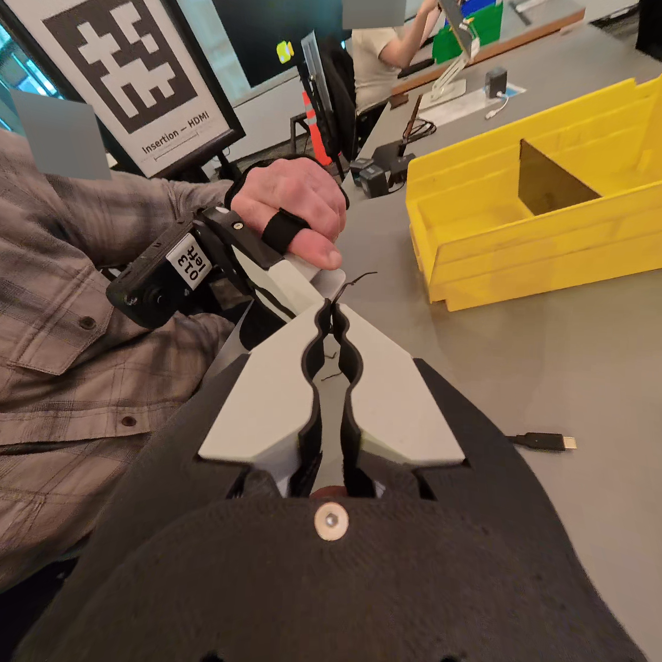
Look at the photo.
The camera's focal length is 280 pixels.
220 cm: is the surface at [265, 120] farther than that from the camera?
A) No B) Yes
B
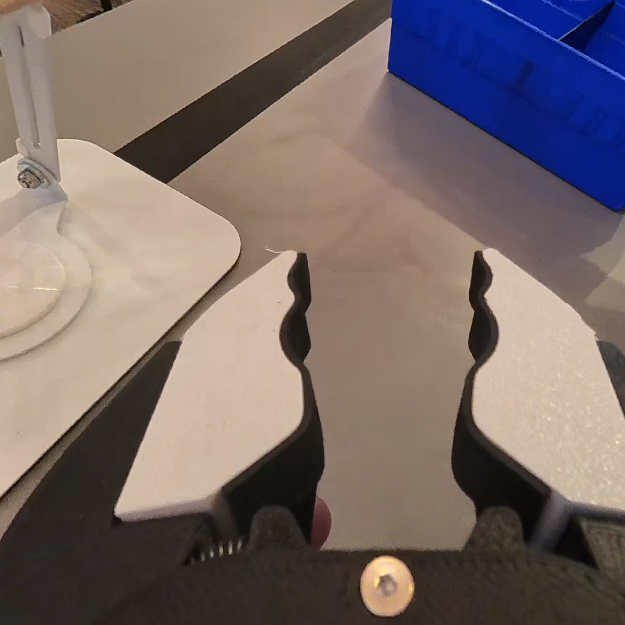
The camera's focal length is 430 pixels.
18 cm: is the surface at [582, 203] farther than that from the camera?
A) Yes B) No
A
